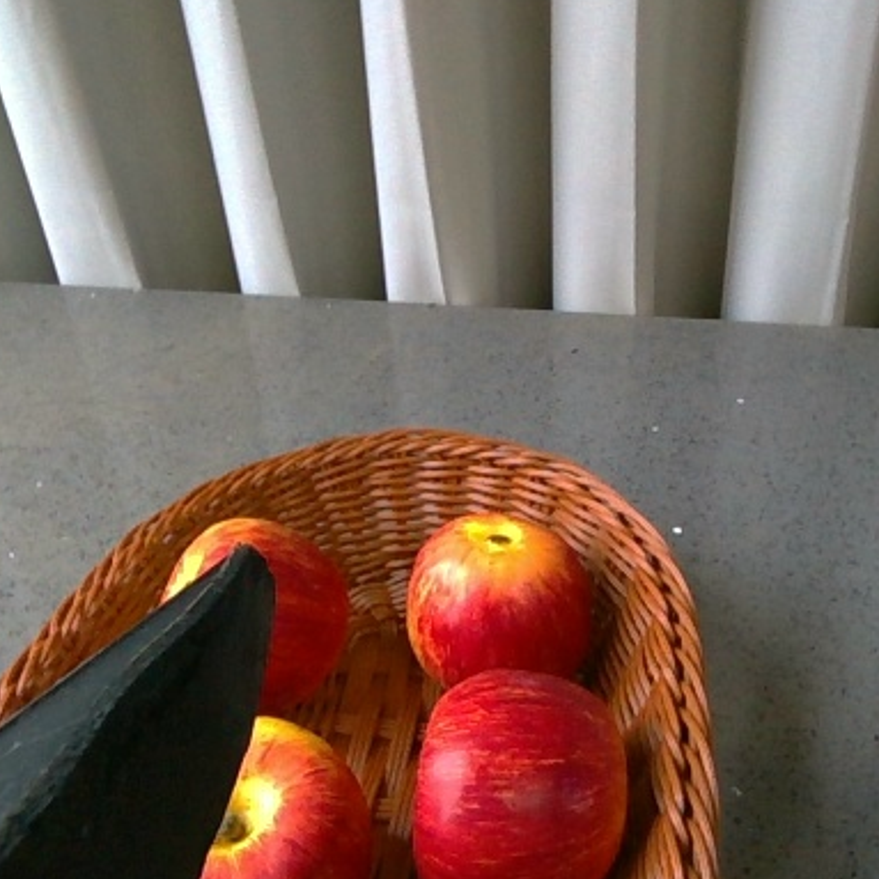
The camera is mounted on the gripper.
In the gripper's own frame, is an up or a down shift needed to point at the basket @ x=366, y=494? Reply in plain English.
In the gripper frame, the vertical direction toward the basket @ x=366, y=494 is down.
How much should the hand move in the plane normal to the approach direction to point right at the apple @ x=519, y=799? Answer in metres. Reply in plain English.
In the gripper's own frame, pointing the fingers straight at the apple @ x=519, y=799 calls for a shift of 0.018 m to the left and 0.155 m down.
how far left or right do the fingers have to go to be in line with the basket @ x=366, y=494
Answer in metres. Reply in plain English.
With respect to the gripper tips, the lateral displacement of the basket @ x=366, y=494 is 0.096 m to the left.
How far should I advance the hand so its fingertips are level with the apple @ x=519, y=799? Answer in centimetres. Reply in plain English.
Counting only the direction the gripper points, the apple @ x=519, y=799 is ahead of the jaw tips by 8.4 cm.
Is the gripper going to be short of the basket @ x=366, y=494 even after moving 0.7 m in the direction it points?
No
